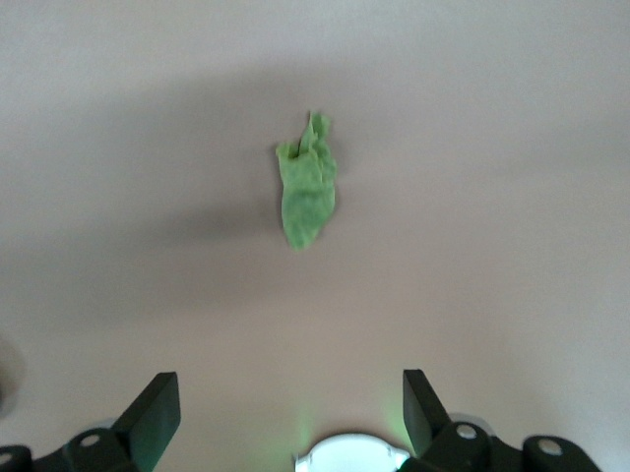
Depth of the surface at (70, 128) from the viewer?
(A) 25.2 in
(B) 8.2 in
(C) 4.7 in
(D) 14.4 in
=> D
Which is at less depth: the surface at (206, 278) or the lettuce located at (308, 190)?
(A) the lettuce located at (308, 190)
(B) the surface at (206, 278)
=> A
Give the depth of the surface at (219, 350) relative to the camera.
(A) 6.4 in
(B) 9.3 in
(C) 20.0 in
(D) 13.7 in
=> C
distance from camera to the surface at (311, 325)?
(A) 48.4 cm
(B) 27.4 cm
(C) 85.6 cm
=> A
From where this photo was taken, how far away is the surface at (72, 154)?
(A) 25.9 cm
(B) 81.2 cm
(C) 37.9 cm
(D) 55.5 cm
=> C
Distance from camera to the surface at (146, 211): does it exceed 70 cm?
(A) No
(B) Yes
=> A
